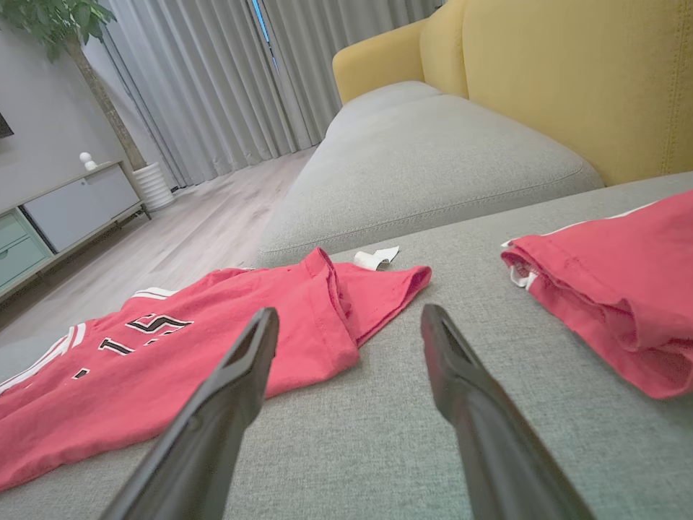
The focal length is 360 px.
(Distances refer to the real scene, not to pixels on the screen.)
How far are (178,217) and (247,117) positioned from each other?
4.545ft

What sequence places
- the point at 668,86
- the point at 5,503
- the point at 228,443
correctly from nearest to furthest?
the point at 228,443, the point at 5,503, the point at 668,86

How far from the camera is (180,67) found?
10.940 feet

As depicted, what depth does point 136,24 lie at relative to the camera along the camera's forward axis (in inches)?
125.35

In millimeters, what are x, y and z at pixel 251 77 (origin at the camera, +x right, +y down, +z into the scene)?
(-861, -1648, 3345)

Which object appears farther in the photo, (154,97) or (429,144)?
(154,97)

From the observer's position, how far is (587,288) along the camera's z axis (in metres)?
0.17

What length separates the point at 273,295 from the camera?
11.39 inches

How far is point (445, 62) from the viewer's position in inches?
62.32

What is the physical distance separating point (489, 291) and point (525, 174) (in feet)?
1.14

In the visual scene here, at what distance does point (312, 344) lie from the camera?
222 millimetres

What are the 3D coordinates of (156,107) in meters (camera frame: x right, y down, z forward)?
(-1.818, -1.450, 3.483)

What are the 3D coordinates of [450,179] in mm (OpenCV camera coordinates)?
(157, -121, 552)

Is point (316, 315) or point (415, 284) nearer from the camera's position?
point (316, 315)

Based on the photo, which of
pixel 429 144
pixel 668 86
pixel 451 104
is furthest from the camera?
pixel 451 104

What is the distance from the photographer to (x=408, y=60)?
2.40 meters

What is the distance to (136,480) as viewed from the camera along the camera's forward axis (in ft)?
0.19

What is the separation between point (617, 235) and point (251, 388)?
22.3 cm

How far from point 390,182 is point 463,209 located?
0.454 feet

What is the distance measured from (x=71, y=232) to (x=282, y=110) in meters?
2.08

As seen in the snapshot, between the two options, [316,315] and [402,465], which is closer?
[402,465]

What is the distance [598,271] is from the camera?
0.598 ft

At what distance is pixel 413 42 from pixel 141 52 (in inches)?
98.40
